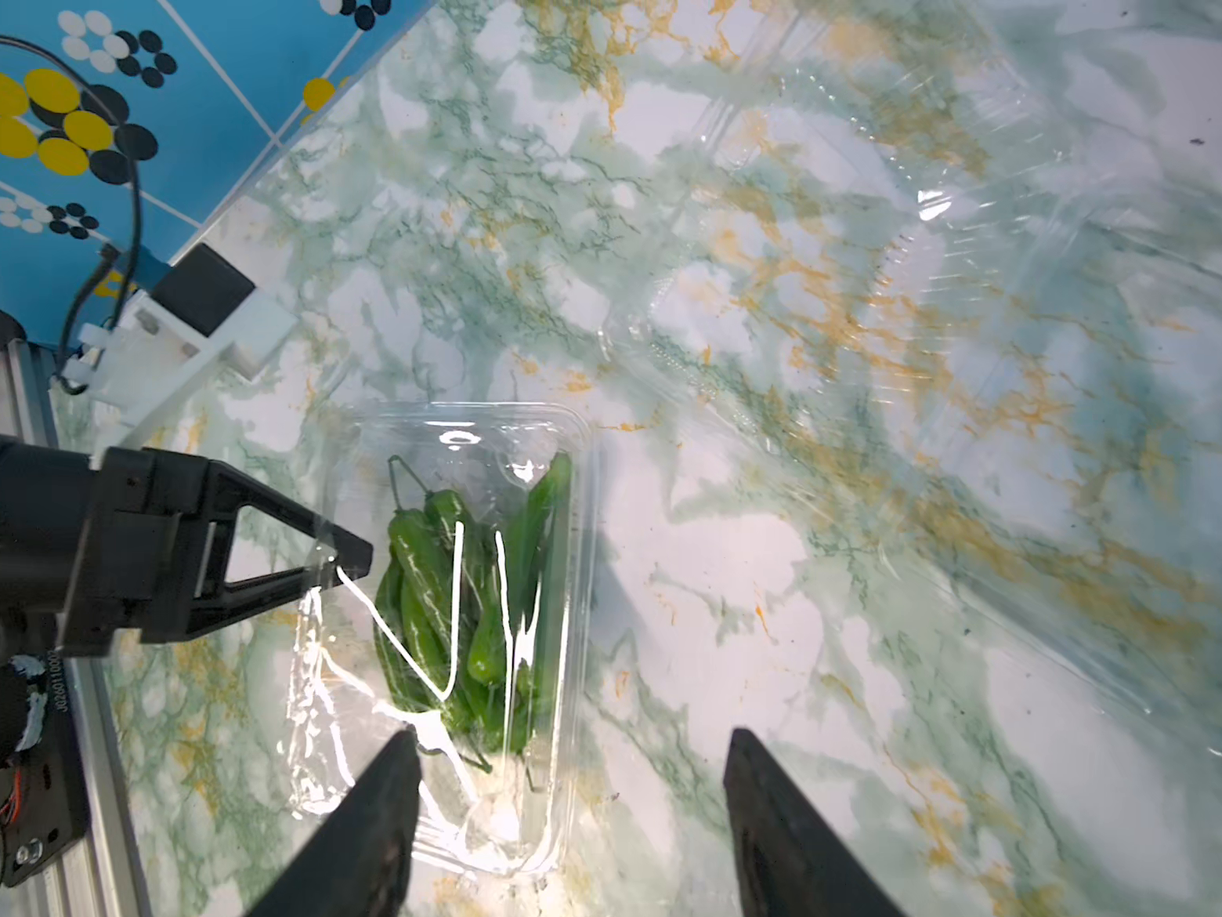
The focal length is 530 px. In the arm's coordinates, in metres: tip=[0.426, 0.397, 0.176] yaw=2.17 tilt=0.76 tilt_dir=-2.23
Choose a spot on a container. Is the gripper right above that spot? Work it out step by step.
Container: at (493, 817)
Going straight down, the gripper lands at: (650, 670)
Gap right in the image ≈ -0.077 m
Gap up in the image ≈ -0.065 m
Image right, in the arm's axes = (cos(yaw), sin(yaw)) = (cos(2.17), sin(2.17)) = (-0.564, 0.826)
Image up, in the arm's axes = (-sin(yaw), cos(yaw)) = (-0.826, -0.564)
Move = gap right × image right + gap up × image up = -0.077 × (-0.564, 0.826) + (-0.065) × (-0.826, -0.564) = (0.097, -0.027) m
Target = tip + move = (0.426, 0.397) + (0.097, -0.027) = (0.523, 0.370) m
Length of the move = √(0.097² + (-0.027)²) = 0.101 m
Lined up (within 0.02 m)? 0.101 ≥ 0.02, so no
